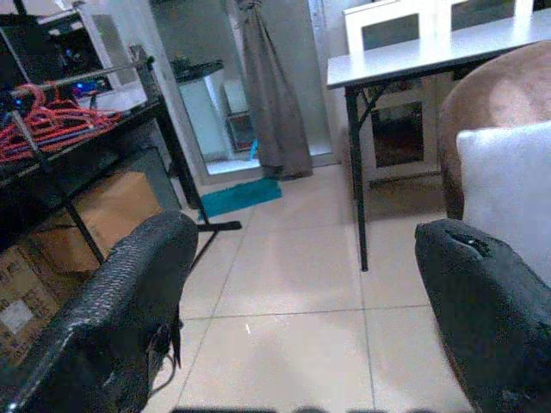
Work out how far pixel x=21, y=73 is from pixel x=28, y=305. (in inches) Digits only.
31.8
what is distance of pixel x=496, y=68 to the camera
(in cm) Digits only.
80.1
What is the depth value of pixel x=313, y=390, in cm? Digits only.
95.6
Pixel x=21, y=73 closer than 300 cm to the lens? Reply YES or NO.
YES
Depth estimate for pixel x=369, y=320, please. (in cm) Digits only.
111.4
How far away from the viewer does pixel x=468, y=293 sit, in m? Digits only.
0.075
